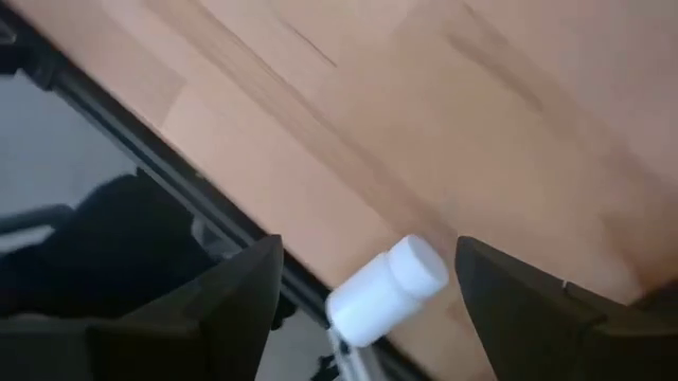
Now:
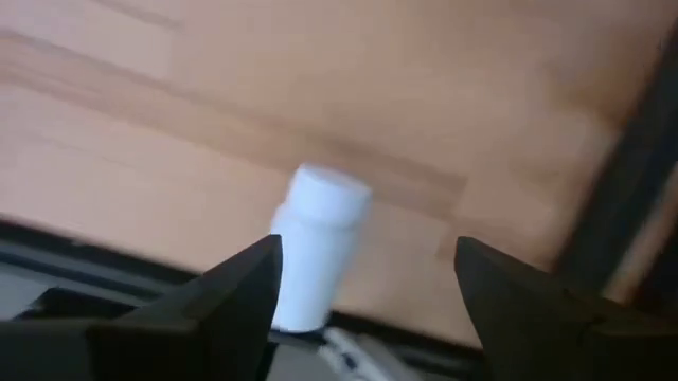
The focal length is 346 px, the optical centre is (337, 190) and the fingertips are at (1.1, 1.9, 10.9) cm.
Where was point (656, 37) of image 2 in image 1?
out of view
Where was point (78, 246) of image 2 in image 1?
[199, 177]
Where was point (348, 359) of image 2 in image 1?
[344, 345]
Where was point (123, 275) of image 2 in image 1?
[212, 206]
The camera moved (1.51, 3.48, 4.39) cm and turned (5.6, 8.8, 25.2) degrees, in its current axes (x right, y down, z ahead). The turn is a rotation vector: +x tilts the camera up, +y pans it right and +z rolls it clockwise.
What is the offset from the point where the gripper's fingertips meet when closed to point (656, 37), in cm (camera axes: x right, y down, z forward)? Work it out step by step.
Same point in image 1: out of view, so can't triangulate
Estimated depth ≈ 16.0 cm
Right of the camera ≈ 14.9 cm
Down from the camera ≈ -7.1 cm
From the fingertips = (right, down, depth) − fingertips = (14.9, -7.1, 16.0) − (1.1, 1.9, 10.9) = (13.8, -9.0, 5.1) cm
Would the fingertips close on that exact spot? no
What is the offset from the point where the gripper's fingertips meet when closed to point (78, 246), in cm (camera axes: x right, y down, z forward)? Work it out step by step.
Same point in image 1: (199, 177)
Lens distortion: small
Without the rotation = (199, 177) rotated by (-5.6, -8.8, -25.2) degrees = (149, 288)
Disparity in x = 149 − 78 = 71 px
Pixels from centre = 149 − 337 = -188 px
Depth = (focal length × move right − pixels from centre × move ahead) / disparity = (346 × 1.51 − (-188) × 4.39) / 71 = (522.46 − (-825.32)) / 71 = 1347.78 / 71 = 19.0 cm
Right of the camera ≈ -14.4 cm
Down from the camera ≈ 3.1 cm
From the fingertips = (right, down, depth) − fingertips = (-14.4, 3.1, 19.0) − (1.1, 1.9, 10.9) = (-15.5, 1.2, 8.1) cm
Would the fingertips close on that exact spot? no
